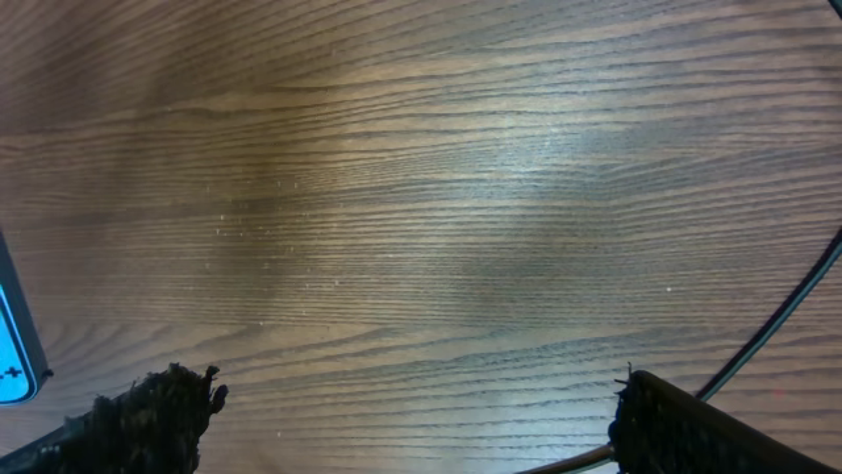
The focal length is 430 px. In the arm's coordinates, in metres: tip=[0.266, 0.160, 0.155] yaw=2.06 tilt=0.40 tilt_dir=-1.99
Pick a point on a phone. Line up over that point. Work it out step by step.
Phone: at (24, 373)
Spot straight below the gripper: (489, 263)
Offset right in the image ≈ -0.127 m
Offset up in the image ≈ -0.014 m
Image right, in the arm's axes = (cos(yaw), sin(yaw)) = (cos(2.06), sin(2.06)) = (-0.470, 0.883)
Image up, in the arm's axes = (-sin(yaw), cos(yaw)) = (-0.883, -0.470)
Move = offset right × image right + offset up × image up = -0.127 × (-0.470, 0.883) + (-0.014) × (-0.883, -0.470) = (0.072, -0.106) m
Target = tip + move = (0.266, 0.160) + (0.072, -0.106) = (0.338, 0.054) m
Distance to move = √(0.072² + (-0.106)²) = 0.128 m
Lined up already (within 0.02 m)? 0.128 ≥ 0.02, so no
